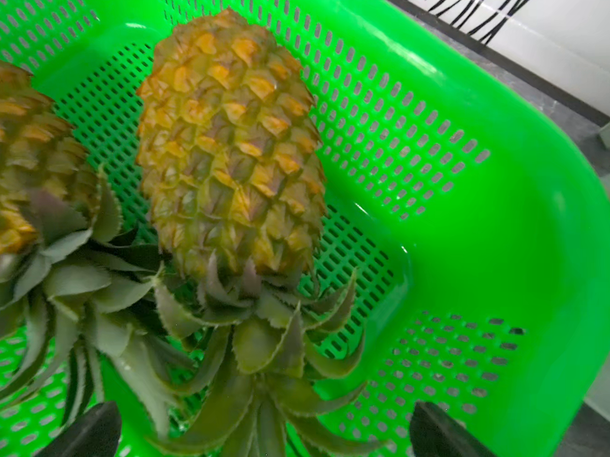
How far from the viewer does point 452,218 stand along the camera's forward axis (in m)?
0.188

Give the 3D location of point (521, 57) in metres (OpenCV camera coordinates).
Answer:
(0.193, -0.144, 0.312)

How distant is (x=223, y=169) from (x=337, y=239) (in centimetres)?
11.3

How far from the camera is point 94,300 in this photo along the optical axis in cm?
11.8

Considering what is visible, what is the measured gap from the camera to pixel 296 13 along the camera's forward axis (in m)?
0.171

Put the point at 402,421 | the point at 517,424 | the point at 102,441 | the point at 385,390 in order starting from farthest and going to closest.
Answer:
the point at 385,390 > the point at 402,421 > the point at 517,424 > the point at 102,441

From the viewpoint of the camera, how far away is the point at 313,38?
173mm

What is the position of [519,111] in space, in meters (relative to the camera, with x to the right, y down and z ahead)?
(0.090, -0.046, 0.146)

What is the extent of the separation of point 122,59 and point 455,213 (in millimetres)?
266

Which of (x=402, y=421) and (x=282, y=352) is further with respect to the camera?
(x=402, y=421)

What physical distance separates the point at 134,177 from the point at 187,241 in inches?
4.70

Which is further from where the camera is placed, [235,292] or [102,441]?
[235,292]

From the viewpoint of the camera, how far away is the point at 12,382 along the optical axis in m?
0.104

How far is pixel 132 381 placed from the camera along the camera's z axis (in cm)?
12.4

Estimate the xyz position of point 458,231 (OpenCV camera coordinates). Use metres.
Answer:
(0.086, 0.002, 0.188)

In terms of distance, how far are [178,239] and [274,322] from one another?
0.052 meters

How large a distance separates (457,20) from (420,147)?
213 mm

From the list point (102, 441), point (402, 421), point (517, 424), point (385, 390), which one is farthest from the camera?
point (385, 390)

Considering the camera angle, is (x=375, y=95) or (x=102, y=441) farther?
(x=375, y=95)

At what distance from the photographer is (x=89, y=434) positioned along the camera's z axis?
0.071 metres

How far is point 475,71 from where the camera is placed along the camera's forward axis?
0.487 ft

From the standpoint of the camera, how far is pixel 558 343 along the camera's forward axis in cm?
12.1

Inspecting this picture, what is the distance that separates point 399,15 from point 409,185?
8.2 cm
